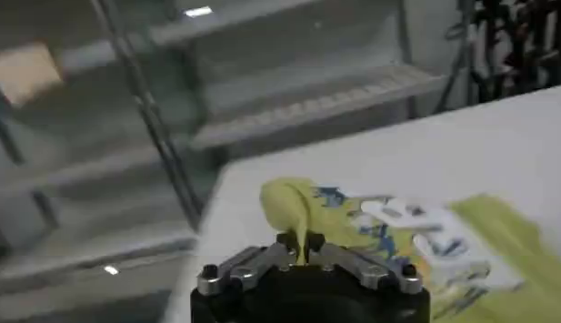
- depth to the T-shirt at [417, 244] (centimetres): 29.9
